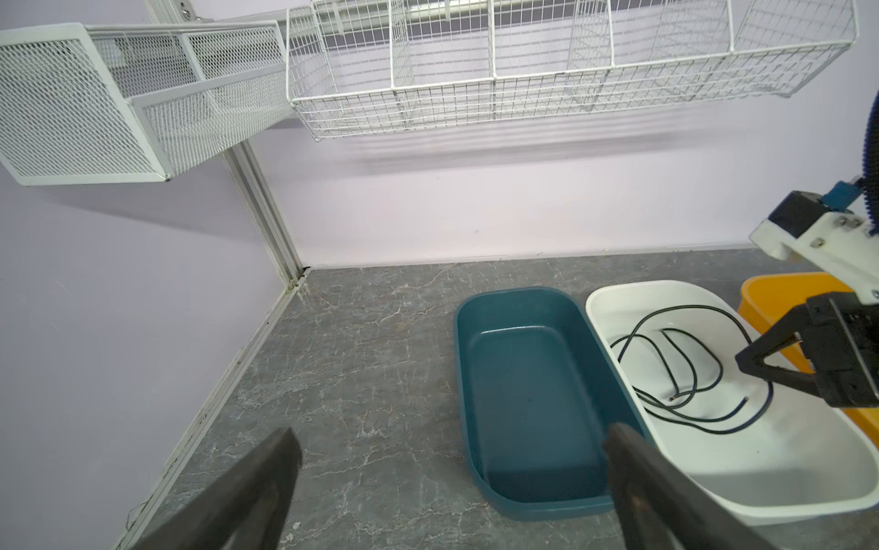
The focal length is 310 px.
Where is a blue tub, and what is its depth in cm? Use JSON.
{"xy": [545, 396], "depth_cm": 37.3}
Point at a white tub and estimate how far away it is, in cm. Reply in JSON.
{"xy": [794, 468], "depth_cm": 28.9}
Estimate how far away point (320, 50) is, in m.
0.448
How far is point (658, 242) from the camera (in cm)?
59.5
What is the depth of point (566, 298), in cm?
40.8
